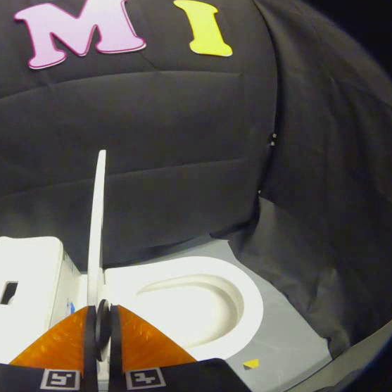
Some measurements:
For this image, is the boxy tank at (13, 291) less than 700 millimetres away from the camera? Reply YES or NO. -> YES
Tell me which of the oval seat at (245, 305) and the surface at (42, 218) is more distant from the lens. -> The surface at (42, 218)
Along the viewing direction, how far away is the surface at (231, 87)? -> 784 millimetres
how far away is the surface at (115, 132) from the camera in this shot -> 716 millimetres
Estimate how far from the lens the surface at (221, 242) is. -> 1428 millimetres
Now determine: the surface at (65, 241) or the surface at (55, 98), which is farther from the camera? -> The surface at (65, 241)
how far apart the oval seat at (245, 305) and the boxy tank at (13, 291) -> 563 millimetres
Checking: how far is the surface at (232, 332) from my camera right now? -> 463 millimetres
